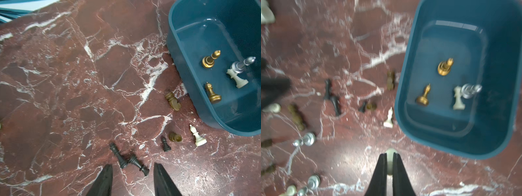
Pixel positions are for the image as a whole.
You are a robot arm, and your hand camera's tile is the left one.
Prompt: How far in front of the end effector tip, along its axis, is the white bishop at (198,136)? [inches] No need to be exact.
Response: around 4 in

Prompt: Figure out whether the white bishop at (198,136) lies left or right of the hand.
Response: right

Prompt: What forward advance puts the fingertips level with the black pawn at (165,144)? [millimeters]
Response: around 102 mm

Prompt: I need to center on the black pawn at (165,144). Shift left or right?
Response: right

